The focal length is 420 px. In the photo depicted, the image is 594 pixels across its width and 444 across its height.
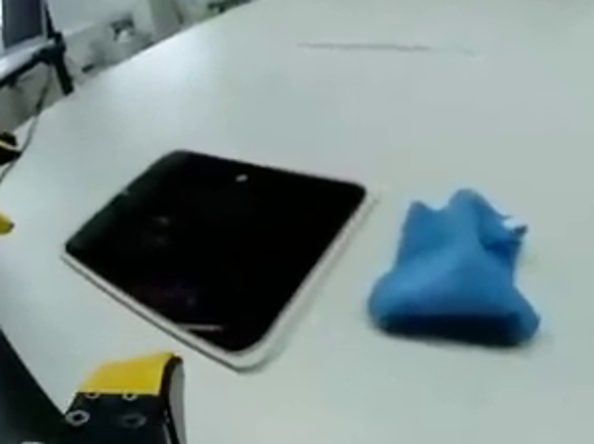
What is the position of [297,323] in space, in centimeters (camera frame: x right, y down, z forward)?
(-0.1, 5.8, 23.5)

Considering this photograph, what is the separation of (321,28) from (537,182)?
57.0cm

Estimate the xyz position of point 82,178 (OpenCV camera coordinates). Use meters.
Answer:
(-0.251, -0.043, 0.441)

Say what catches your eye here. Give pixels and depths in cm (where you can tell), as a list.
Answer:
- mirror [218, 245]
- blue cloth [453, 269]: 19.5 cm

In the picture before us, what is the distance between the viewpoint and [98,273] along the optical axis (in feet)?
0.980

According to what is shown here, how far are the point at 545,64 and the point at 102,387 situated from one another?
553mm

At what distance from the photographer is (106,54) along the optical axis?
4.446m

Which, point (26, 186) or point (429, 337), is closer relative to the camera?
point (429, 337)

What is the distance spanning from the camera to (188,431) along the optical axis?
0.639 ft

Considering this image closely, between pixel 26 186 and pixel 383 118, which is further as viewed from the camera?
pixel 26 186

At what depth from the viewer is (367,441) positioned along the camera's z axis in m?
0.173

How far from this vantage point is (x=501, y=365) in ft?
0.599

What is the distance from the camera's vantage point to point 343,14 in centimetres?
79.1

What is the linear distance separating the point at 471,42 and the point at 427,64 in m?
0.116

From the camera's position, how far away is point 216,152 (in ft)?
1.353

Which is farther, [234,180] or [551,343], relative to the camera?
[234,180]

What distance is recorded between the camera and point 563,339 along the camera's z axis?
0.591ft

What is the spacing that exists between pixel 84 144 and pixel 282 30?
449mm
